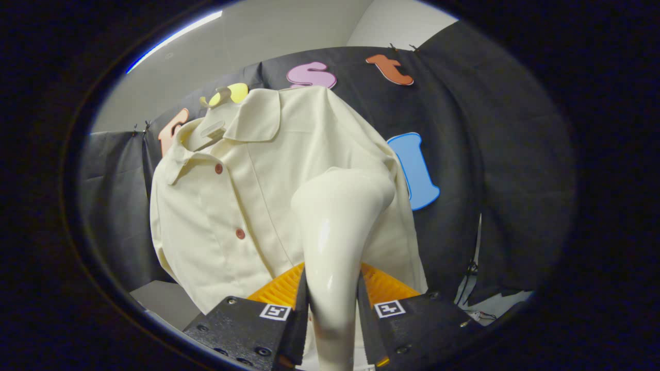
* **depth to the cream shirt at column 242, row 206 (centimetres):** 17.6
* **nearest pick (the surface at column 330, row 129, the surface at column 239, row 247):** surface at column 239, row 247
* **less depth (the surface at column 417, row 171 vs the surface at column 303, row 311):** surface at column 303, row 311
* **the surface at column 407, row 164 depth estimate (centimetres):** 51.7
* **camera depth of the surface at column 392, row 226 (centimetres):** 19.6
